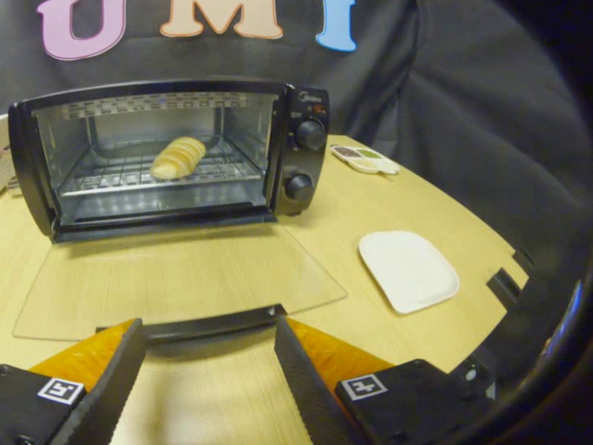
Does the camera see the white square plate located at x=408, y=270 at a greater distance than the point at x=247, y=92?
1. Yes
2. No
1. Yes
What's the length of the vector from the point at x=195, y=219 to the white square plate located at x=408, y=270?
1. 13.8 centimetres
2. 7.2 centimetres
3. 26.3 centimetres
3. 26.3 centimetres
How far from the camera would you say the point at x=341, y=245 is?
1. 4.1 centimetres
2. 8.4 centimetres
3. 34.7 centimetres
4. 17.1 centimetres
3. 34.7 centimetres
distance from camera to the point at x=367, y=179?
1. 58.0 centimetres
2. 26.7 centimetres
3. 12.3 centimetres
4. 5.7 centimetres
1. 58.0 centimetres
